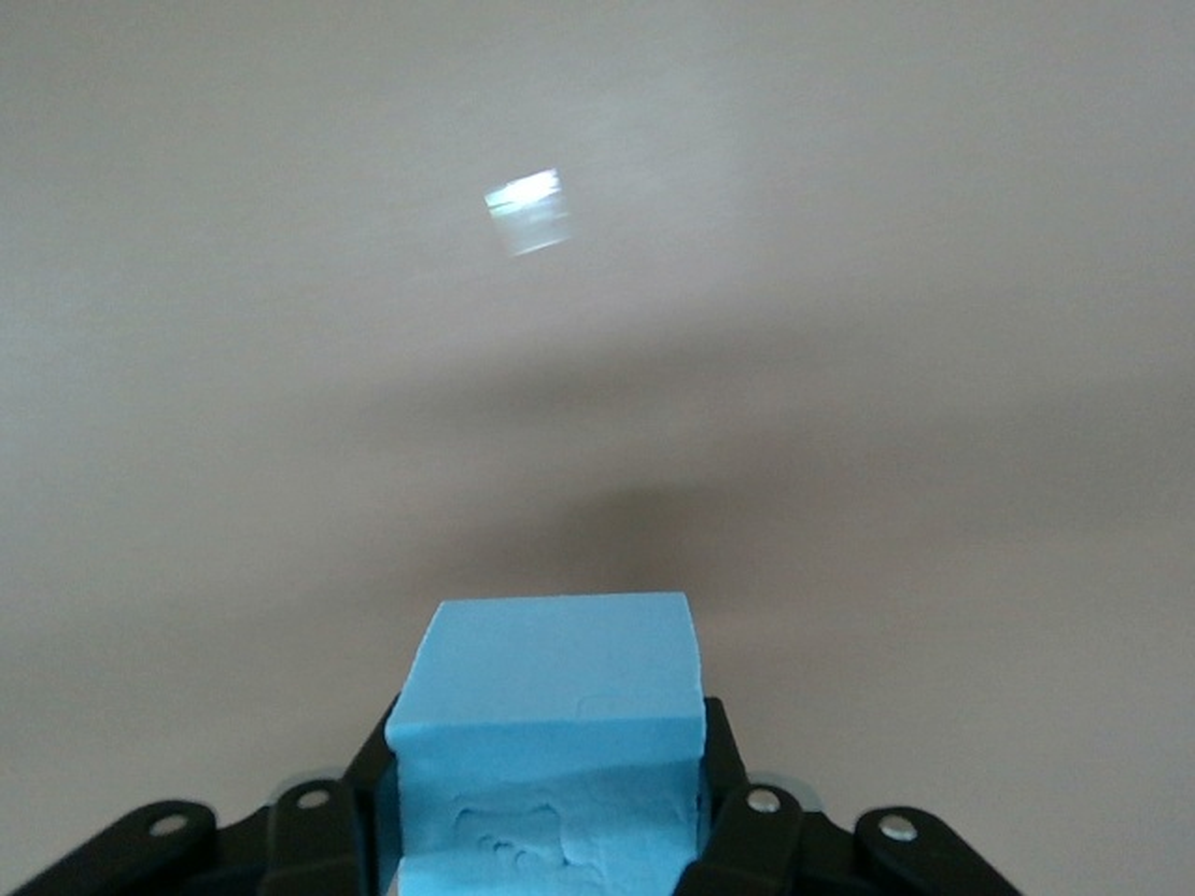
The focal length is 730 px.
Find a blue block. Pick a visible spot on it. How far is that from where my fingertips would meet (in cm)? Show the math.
Where the fingertips would meet: pixel (557, 729), depth ≈ 16.4 cm
Blue block: pixel (546, 727), depth ≈ 13.0 cm
Forward = object depth − fingertip depth = 13.0 − 16.4 = -3.4 cm
Right of the fingertips ≈ 0.0 cm
Down from the fingertips ≈ -1.3 cm
Straight-line distance = √(forward² + right² + down²) = √((-3.4)² + 0.0² + (-1.3)²) = 3.6 cm
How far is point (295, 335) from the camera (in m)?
0.322
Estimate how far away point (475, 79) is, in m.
0.293
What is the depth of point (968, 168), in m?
0.299
